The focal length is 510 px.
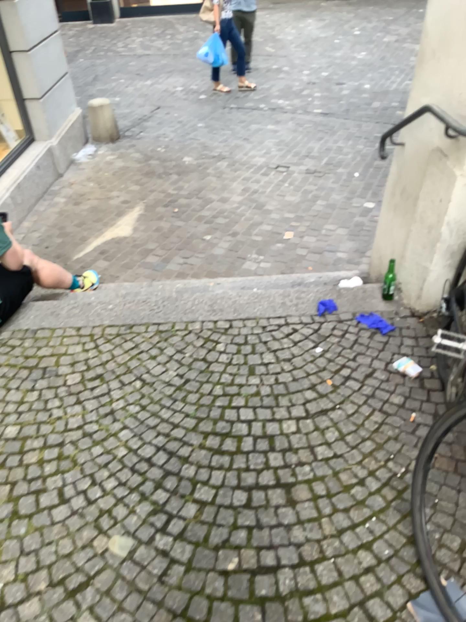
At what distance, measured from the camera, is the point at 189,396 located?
208 cm

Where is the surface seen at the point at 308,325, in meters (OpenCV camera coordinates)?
(0.36, 0.10, 2.43)

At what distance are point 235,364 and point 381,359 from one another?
627 millimetres

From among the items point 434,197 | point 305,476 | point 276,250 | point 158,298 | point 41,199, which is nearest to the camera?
point 305,476

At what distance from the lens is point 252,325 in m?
2.45

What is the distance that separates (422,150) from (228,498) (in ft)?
5.61

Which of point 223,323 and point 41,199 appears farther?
point 41,199

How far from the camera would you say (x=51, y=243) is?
3996mm

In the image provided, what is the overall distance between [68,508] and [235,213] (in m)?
3.15

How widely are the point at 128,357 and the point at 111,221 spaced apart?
2319 millimetres

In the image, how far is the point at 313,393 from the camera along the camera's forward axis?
206cm

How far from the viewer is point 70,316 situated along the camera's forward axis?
257 centimetres

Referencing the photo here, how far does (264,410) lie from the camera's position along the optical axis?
6.55 ft

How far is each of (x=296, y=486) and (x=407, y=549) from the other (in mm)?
378

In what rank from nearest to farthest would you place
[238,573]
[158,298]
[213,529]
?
[238,573]
[213,529]
[158,298]

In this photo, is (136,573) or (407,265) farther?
(407,265)

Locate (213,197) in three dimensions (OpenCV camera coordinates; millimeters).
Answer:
(-170, -992, 4719)

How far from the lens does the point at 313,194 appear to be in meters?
4.66

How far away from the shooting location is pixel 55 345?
238cm

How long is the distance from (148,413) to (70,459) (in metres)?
0.33

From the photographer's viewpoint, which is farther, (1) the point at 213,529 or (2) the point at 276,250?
(2) the point at 276,250

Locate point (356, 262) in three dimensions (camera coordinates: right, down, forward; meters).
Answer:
(0.90, -0.30, 3.67)

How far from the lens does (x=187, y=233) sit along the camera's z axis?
4.13 meters
